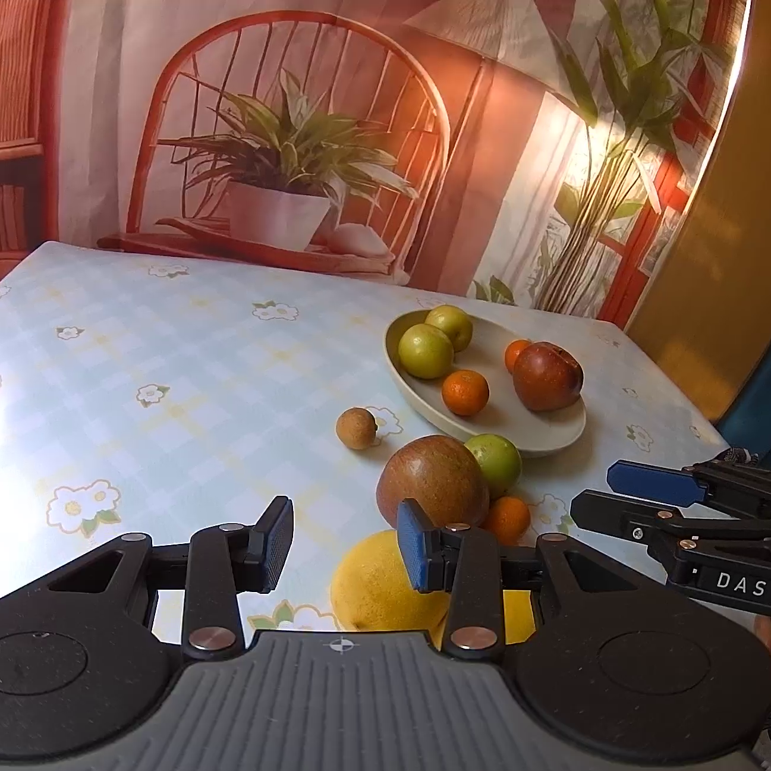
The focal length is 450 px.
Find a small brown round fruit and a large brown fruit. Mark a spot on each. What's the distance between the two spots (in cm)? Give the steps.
Small brown round fruit: pixel (356, 427), depth: about 28.7 cm
Large brown fruit: pixel (432, 471), depth: about 21.5 cm
Gap across the image: about 3.9 cm
Depth gap = 28.7 - 21.5 = 7.2 cm
Distance = sqrt(gap across the image^2 + depth gap^2) = sqrt(3.9^2 + 7.2^2) = 8.2 cm
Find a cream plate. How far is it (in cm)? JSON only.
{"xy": [534, 433], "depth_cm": 35.6}
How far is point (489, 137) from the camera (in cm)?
51.5
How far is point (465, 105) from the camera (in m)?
0.481
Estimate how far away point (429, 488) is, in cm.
21.3
